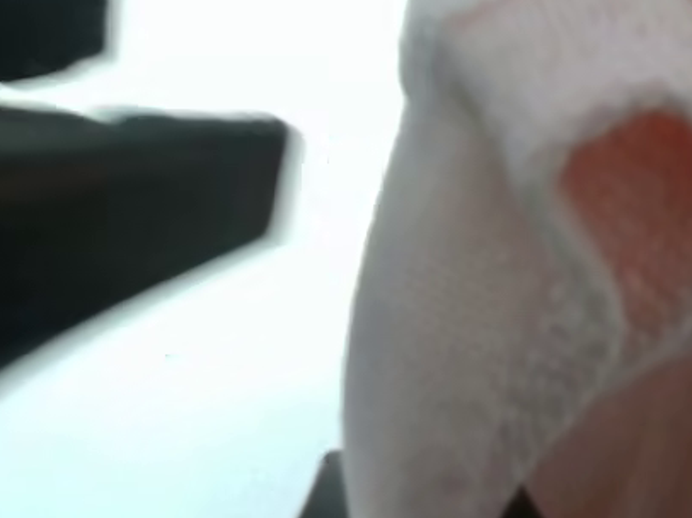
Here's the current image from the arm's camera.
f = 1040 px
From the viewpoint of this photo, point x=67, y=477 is 0.427 m away.
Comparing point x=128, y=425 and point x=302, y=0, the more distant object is point x=128, y=425.
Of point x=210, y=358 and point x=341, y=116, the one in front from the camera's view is point x=341, y=116.
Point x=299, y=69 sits 0.255 m from the camera.
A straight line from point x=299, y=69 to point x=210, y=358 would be 0.103 m long.
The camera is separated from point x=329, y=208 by 0.254 m.
